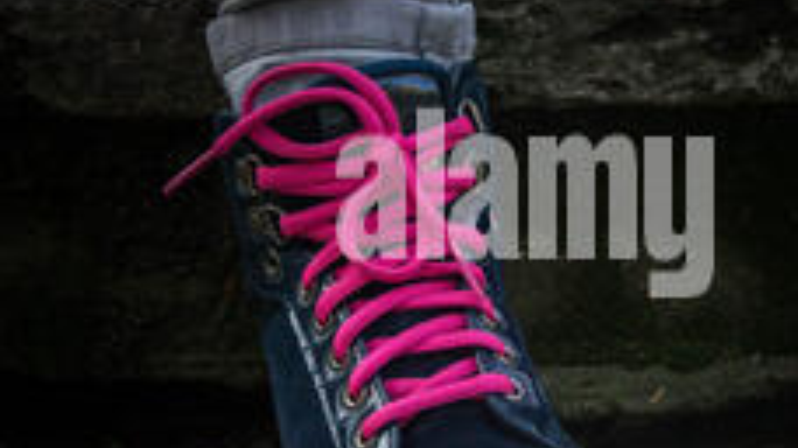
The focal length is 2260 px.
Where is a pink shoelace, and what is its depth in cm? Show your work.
Location: (393, 271)
Edge pixels: (285, 64), (460, 397)
Apparent size = sqrt((460 - 285)**2 + (397 - 64)**2) = 376 px
True size ~ 13.0 cm
Depth = focal length * true size / apparent size = 2260 * 13.0 / 376 = 78.1 cm
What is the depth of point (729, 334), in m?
0.91
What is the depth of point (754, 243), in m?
0.91
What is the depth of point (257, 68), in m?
0.79
